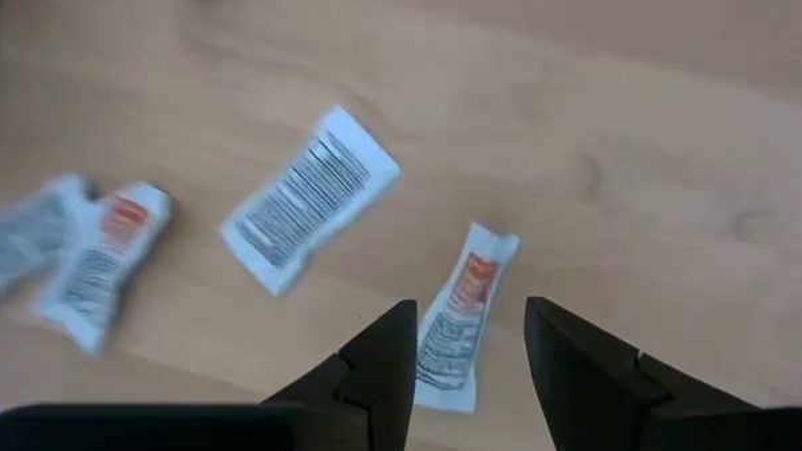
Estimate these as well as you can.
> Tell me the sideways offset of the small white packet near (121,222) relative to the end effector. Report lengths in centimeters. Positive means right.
-11.9
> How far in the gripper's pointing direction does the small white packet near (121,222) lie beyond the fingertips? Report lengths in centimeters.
5.0
